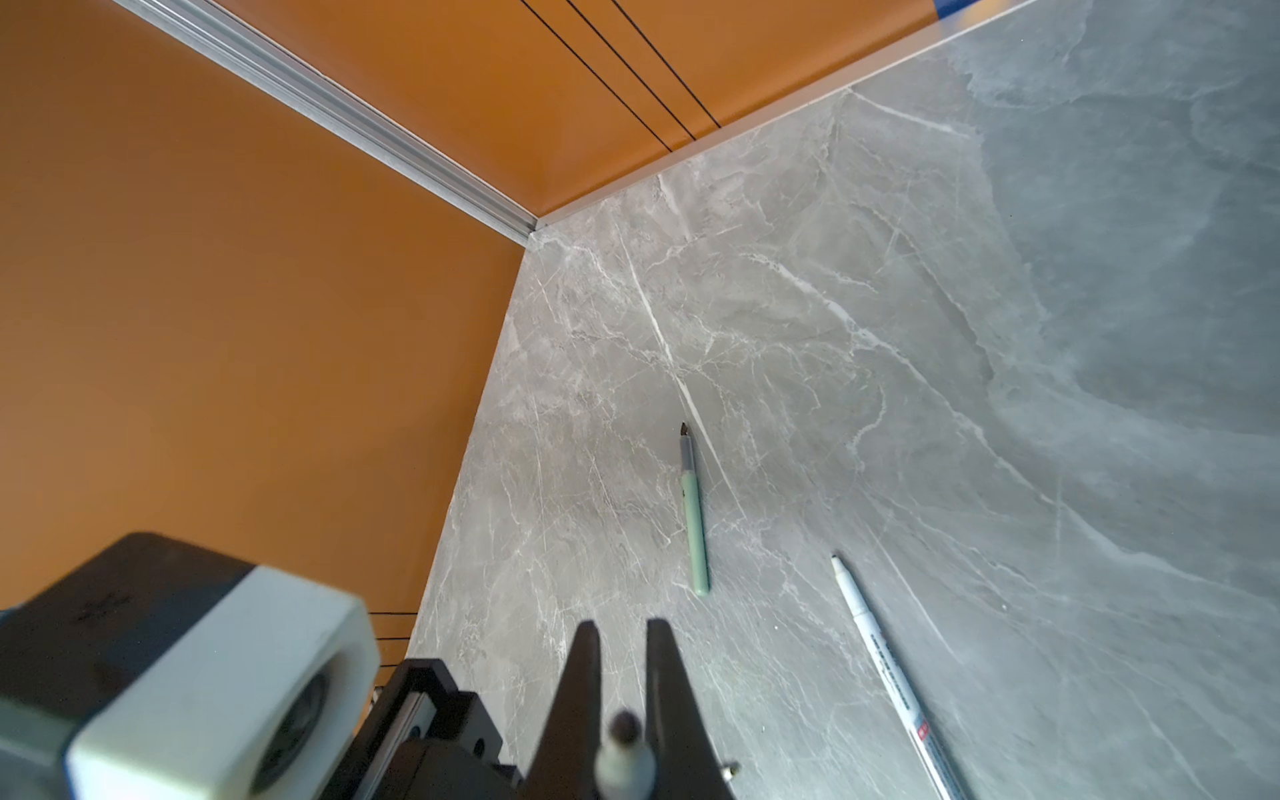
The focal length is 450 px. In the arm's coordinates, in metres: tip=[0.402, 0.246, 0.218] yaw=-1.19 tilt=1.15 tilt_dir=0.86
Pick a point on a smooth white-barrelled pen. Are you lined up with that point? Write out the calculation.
Smooth white-barrelled pen: at (891, 673)
Where the gripper would land if lowered straight down: (924, 645)
Offset right in the image ≈ -0.016 m
Offset up in the image ≈ -0.012 m
Image right, in the arm's axes = (cos(yaw), sin(yaw)) = (cos(-1.19), sin(-1.19)) = (0.372, -0.928)
Image up, in the arm's axes = (-sin(yaw), cos(yaw)) = (0.928, 0.372)
Move = offset right * image right + offset up * image up = -0.016 * (0.372, -0.928) + (-0.012) * (0.928, 0.372) = (-0.017, 0.010) m
New position = tip + move = (0.402, 0.246) + (-0.017, 0.010) = (0.385, 0.256) m
Distance to move = sqrt((-0.017)^2 + 0.010^2) = 0.01972 m
Lined up (within 0.02 m)? 0.01972 < 0.02, so yes
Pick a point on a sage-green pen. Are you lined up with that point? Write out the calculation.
Sage-green pen: at (687, 440)
Where the gripper would land if lowered straight down: (924, 645)
Offset right in the image ≈ -0.132 m
Offset up in the image ≈ 0.134 m
Image right, in the arm's axes = (cos(yaw), sin(yaw)) = (cos(-1.19), sin(-1.19)) = (0.372, -0.928)
Image up, in the arm's axes = (-sin(yaw), cos(yaw)) = (0.928, 0.372)
Move = offset right * image right + offset up * image up = -0.132 * (0.372, -0.928) + 0.134 * (0.928, 0.372) = (0.075, 0.172) m
New position = tip + move = (0.402, 0.246) + (0.075, 0.172) = (0.477, 0.418) m
Distance to move = sqrt(0.075^2 + 0.172^2) = 0.188 m
Lined up (within 0.02 m)? 0.188 >= 0.02, so no
